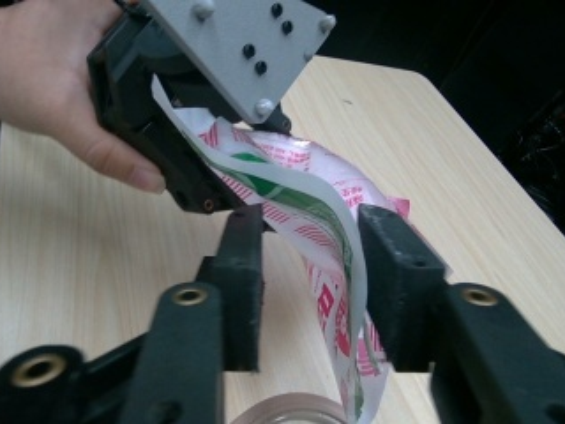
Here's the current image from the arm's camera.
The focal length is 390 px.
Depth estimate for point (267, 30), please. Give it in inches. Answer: 5.0 in
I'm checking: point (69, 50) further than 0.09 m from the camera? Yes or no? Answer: Yes
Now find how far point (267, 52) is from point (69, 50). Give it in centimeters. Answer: 9.8 cm
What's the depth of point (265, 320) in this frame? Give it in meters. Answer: 0.274 m
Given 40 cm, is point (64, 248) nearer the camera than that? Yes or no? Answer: Yes
